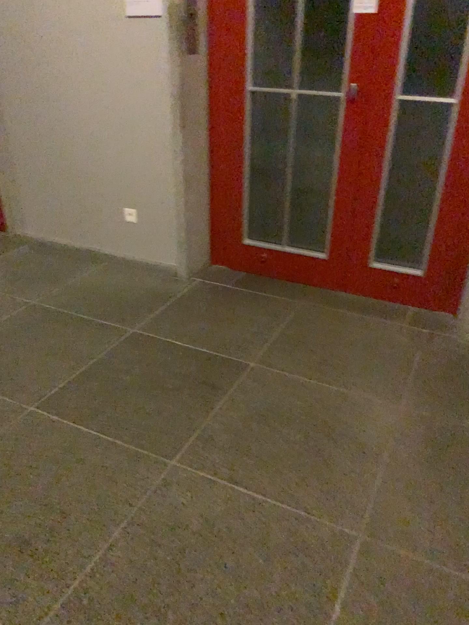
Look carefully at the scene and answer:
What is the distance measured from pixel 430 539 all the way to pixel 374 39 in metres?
2.15

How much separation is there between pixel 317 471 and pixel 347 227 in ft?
4.97

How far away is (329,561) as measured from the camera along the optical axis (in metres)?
1.51

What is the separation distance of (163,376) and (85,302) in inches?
34.2

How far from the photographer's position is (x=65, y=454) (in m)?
1.88

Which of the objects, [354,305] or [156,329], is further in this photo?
[354,305]

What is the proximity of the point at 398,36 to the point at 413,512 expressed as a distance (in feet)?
6.73

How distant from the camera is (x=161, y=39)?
2.64 m

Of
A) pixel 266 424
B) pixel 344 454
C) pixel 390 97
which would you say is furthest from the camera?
pixel 390 97

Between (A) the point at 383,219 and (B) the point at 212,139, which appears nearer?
(A) the point at 383,219

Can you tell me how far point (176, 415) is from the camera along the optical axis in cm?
208

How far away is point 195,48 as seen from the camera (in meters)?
2.70

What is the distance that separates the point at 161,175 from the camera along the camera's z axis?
2.98 metres

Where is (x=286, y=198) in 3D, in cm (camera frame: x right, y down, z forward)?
(30, -62, 300)

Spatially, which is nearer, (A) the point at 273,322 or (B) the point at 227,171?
(A) the point at 273,322

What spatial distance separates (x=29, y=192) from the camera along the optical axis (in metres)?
3.51

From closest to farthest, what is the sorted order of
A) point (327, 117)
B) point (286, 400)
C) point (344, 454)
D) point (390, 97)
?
point (344, 454), point (286, 400), point (390, 97), point (327, 117)

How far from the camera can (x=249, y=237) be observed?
10.5 feet

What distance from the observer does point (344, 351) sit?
2.49m

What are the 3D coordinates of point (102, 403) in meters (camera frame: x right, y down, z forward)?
(-0.54, 0.40, 2.13)

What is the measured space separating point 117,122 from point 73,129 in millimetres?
339

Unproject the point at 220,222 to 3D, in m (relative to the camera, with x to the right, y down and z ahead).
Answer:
(-0.09, -0.52, 3.23)

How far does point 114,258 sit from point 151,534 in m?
2.15
